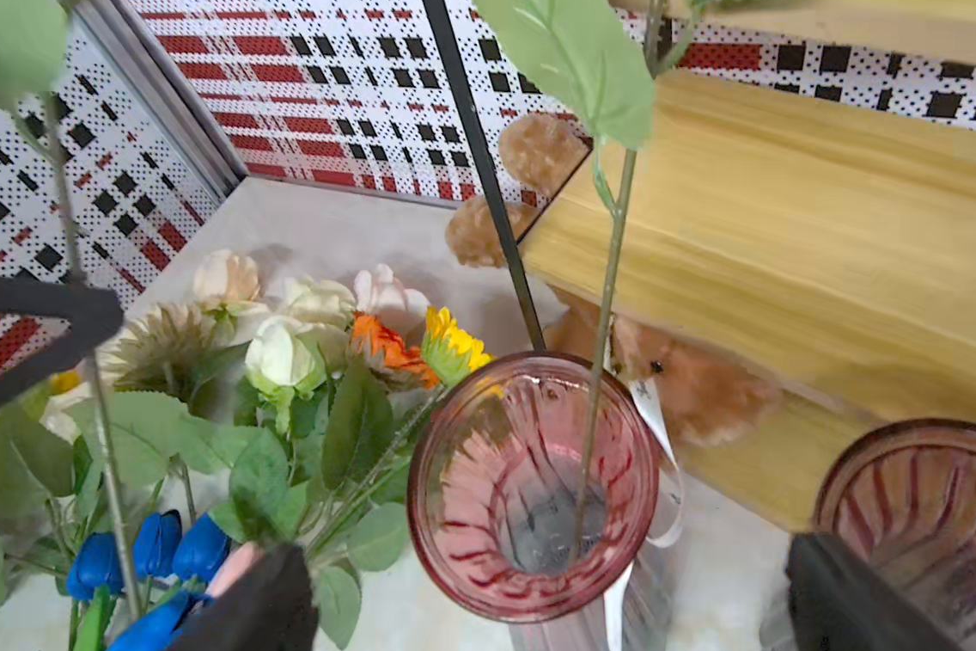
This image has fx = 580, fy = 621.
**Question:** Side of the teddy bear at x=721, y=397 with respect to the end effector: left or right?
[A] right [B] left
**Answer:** A

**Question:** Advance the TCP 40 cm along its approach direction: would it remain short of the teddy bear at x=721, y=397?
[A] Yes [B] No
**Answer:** B

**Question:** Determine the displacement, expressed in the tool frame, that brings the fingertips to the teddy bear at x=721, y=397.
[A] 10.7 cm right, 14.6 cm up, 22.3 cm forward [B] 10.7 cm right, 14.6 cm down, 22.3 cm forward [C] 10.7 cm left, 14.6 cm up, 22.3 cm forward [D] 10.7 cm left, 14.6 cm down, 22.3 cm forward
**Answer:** B

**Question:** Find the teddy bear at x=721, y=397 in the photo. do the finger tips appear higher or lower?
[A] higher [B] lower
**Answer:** B

